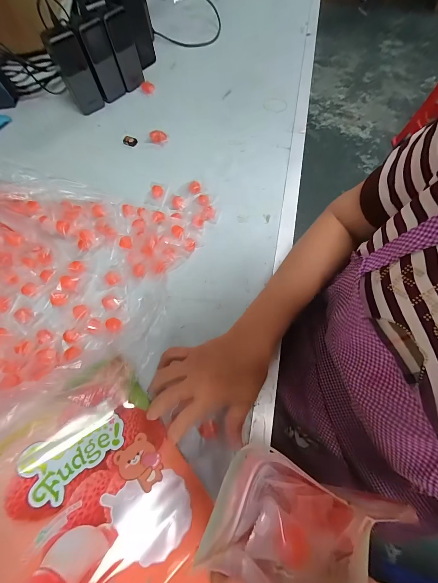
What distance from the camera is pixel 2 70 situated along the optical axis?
0.54 metres

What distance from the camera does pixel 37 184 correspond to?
15.99 inches

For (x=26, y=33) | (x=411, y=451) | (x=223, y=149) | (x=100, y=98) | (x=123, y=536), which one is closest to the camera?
(x=411, y=451)

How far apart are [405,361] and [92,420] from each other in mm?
307

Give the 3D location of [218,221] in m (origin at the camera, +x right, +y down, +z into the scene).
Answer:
(-0.001, -0.117, 0.428)

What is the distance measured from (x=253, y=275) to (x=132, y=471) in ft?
0.92

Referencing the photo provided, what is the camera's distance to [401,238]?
0.21m

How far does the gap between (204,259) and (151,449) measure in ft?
0.84

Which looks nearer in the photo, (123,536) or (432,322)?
(432,322)

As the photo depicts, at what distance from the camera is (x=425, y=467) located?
0.590ft

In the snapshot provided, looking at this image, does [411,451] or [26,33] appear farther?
[26,33]

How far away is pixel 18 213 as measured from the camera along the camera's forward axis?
16.75 inches

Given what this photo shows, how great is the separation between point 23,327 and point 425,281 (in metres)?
0.46

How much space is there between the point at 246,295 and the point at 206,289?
5.9 centimetres

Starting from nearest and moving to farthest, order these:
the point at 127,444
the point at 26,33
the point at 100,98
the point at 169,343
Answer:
the point at 127,444
the point at 169,343
the point at 100,98
the point at 26,33

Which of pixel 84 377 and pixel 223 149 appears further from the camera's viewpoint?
pixel 223 149

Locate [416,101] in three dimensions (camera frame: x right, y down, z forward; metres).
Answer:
(1.214, -1.169, 1.572)

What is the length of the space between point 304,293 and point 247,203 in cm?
21.4

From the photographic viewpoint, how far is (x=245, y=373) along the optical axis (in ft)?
0.92

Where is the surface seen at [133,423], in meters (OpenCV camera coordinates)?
(-0.097, 0.152, 0.293)

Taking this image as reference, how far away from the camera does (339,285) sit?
0.28 metres

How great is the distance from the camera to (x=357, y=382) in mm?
229

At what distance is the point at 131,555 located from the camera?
0.23 meters
